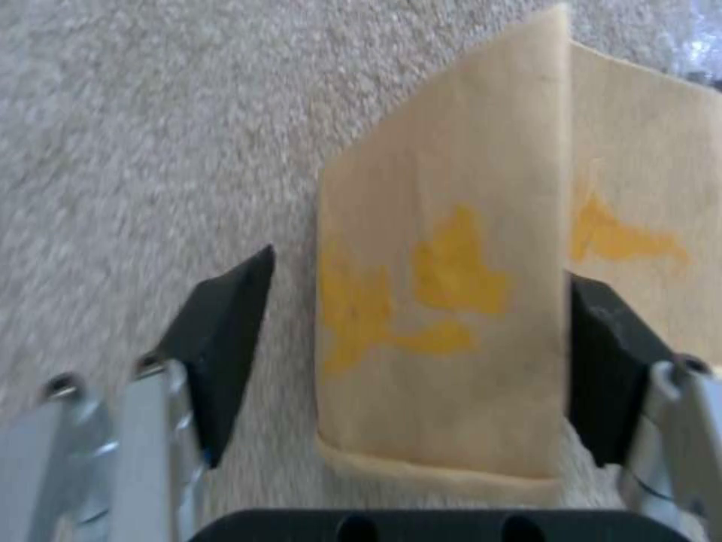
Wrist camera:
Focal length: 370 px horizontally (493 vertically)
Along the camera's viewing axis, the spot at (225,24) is 12.8 centimeters out.
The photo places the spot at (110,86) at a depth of 11.7 centimeters.
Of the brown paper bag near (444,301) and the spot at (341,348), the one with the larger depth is the spot at (341,348).
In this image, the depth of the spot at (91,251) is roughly 11.3 centimeters.
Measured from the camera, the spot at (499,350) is 8.2 centimeters away.
